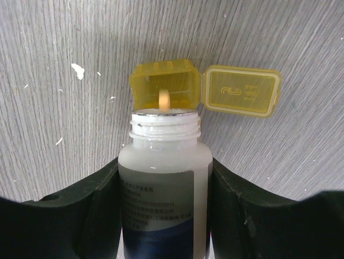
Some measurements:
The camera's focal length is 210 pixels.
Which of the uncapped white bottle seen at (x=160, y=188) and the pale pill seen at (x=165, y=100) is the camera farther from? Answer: The pale pill
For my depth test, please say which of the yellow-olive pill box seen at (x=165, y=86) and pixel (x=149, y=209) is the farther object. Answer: The yellow-olive pill box seen at (x=165, y=86)
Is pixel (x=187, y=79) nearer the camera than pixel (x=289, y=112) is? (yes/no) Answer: Yes
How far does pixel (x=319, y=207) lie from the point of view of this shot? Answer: 37 mm
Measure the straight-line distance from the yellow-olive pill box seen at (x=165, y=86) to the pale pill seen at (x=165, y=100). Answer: 11 mm
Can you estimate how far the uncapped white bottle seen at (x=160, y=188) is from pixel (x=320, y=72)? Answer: 141 mm
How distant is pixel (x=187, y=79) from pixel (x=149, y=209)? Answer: 74 mm
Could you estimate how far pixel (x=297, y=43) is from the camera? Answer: 134 mm
